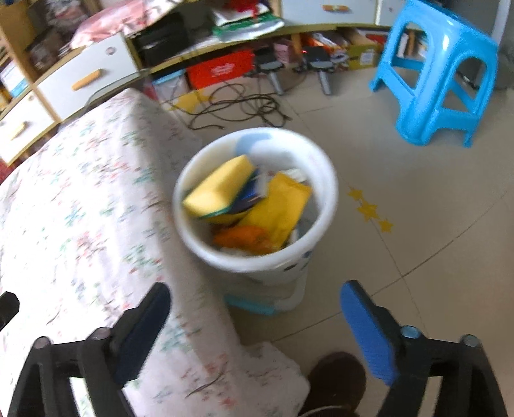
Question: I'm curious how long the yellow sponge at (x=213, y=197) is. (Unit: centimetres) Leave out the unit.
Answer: 9.7

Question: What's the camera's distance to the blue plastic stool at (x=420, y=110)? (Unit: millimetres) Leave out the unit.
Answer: 498

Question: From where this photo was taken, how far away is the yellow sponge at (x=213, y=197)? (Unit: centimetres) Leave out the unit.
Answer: 23.3

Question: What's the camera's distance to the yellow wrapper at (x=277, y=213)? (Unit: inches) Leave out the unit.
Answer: 11.1

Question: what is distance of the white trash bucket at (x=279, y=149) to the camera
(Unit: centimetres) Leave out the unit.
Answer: 29.6

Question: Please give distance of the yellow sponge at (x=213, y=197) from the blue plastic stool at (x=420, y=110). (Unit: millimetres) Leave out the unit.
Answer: 675

